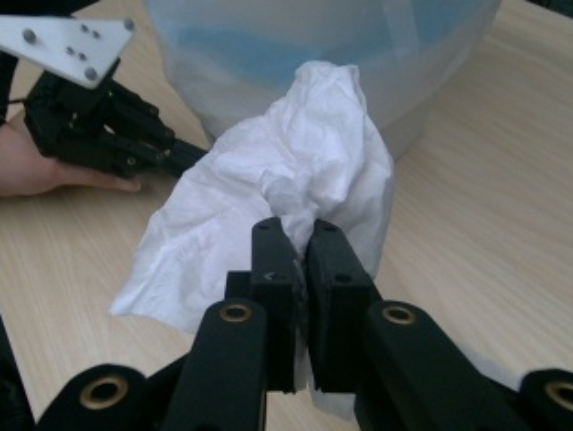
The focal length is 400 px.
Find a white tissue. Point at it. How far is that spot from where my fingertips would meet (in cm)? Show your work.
Where the fingertips would meet: at (284, 242), depth ≈ 11.2 cm
White tissue: at (298, 167), depth ≈ 12.3 cm
Ahead = object depth - fingertip depth = 12.3 - 11.2 = 1.1 cm
Right of the fingertips ≈ 0.5 cm
Down from the fingertips ≈ -2.3 cm
Distance = √(ahead² + right² + down²) = √(1.1² + 0.5² + (-2.3)²) = 2.6 cm
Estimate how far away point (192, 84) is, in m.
0.233
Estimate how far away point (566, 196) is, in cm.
29.8
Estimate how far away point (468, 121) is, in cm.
35.1
